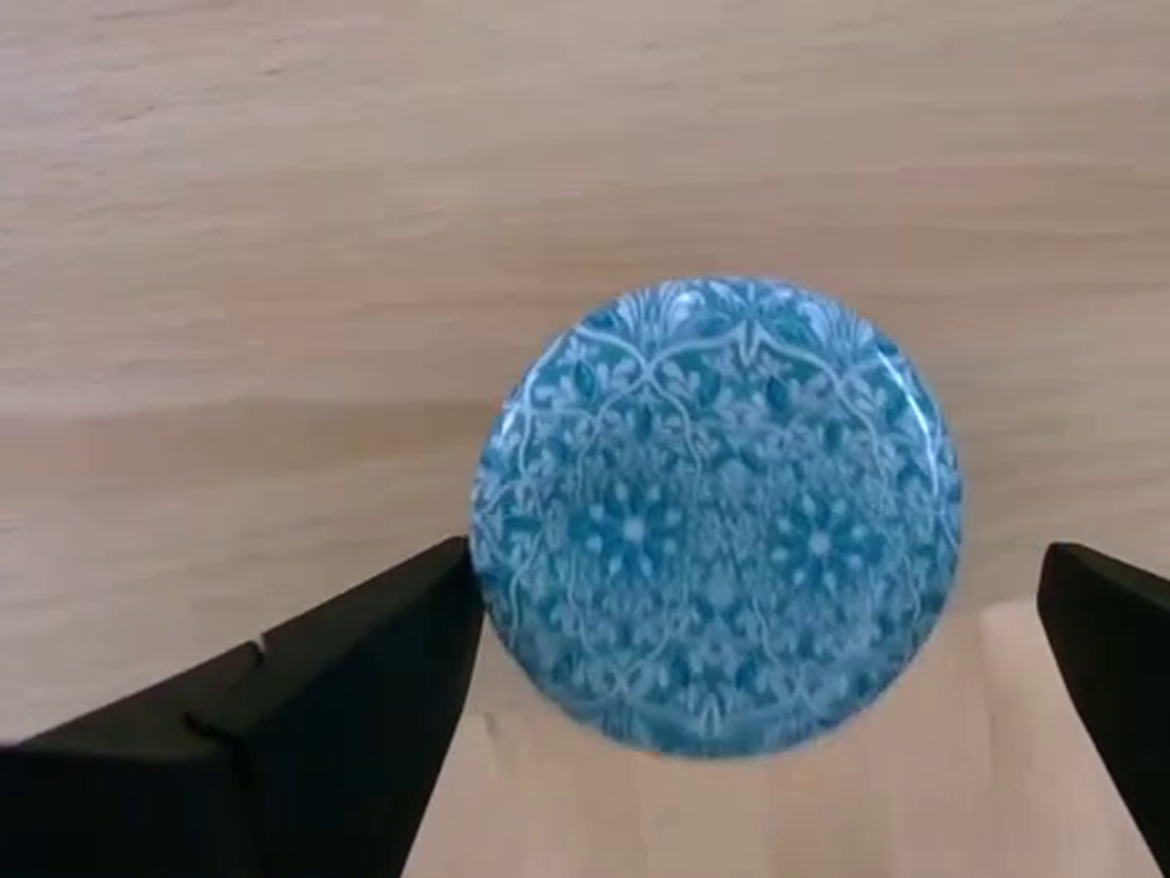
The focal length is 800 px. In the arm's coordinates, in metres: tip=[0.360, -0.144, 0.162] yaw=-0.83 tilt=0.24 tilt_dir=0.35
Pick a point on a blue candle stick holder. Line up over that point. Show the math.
Blue candle stick holder: pixel (718, 510)
Going straight down, the gripper lands at: (775, 581)
Error right in the picture ≈ -0.009 m
Error up in the picture ≈ 0.012 m
Picture right, in the arm's axes = (cos(yaw), sin(yaw)) = (cos(-0.83), sin(-0.83)) = (0.675, -0.738)
Picture up, in the arm's axes = (-sin(yaw), cos(yaw)) = (0.738, 0.675)
Move = error right · picture right + error up · picture up = -0.009 · (0.675, -0.738) + 0.012 · (0.738, 0.675) = (0.003, 0.015) m
New position = tip + move = (0.360, -0.144) + (0.003, 0.015) = (0.363, -0.129) m
Length of the move = √(0.003² + 0.015²) = 0.015 m
Lined up before moving (within 0.02 m)? 0.015 < 0.02, so yes
